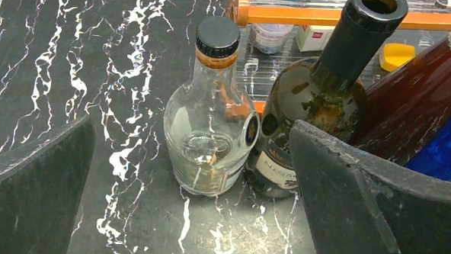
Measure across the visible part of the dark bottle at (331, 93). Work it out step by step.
Physical size ≈ 6.5 cm
Opposite edges: (284, 70), (363, 109)
Apparent size = √((363 − 284)² + (109 − 70)²) = 88 px
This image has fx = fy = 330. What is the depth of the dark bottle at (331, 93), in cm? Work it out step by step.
Distance = focal length × physical size ÷ apparent size = 330 × 6.5 ÷ 88 = 24.4 cm
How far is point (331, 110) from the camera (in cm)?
23.9
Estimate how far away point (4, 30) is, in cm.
54.1
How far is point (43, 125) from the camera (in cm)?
45.0
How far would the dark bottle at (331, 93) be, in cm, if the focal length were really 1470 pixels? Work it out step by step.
Distance = focal length × physical size ÷ apparent size = 1470 × 6.5 ÷ 88 = 108.6 cm
